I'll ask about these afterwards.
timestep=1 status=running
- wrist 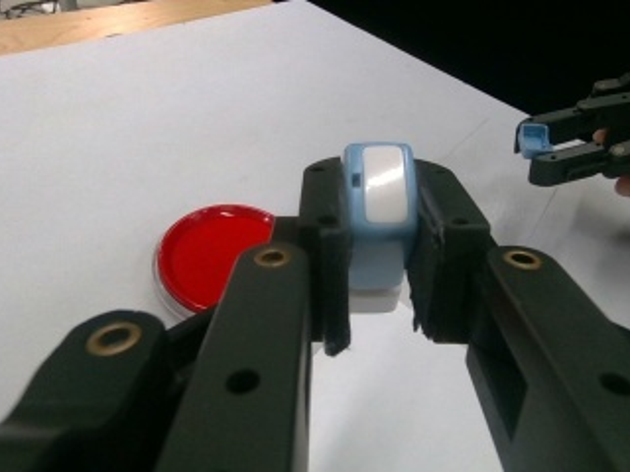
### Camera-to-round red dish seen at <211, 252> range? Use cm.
About 22.6 cm.

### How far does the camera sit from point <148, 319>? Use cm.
About 6.5 cm.

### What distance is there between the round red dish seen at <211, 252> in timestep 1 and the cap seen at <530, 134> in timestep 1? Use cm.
About 20.7 cm.

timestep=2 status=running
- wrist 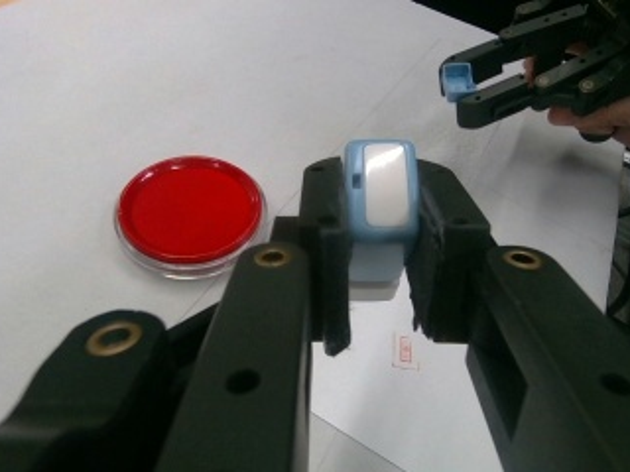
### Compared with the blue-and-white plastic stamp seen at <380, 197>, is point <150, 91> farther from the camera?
Yep.

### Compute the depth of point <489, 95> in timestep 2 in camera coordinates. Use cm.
About 23.3 cm.

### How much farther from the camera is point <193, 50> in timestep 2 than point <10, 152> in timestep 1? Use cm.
9.2 cm.

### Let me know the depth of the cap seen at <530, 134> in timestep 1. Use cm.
About 26.1 cm.

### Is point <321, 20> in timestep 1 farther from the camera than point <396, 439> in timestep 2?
Yep.

